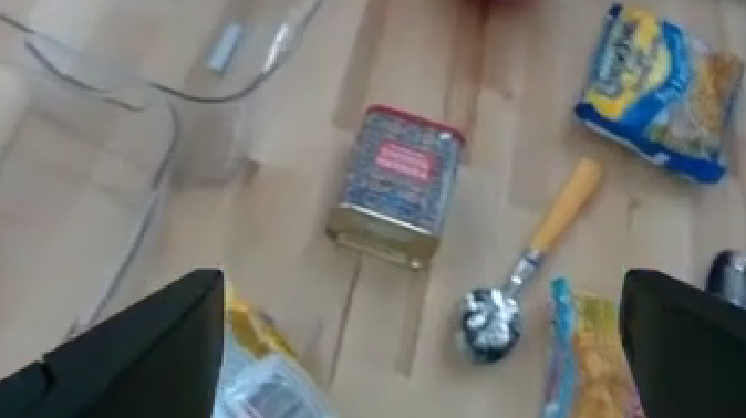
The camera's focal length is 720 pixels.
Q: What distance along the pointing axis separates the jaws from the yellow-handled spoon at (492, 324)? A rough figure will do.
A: 0.26 m
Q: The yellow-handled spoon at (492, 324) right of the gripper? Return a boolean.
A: true
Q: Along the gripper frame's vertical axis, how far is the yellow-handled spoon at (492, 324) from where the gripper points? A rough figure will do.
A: down 0.17 m
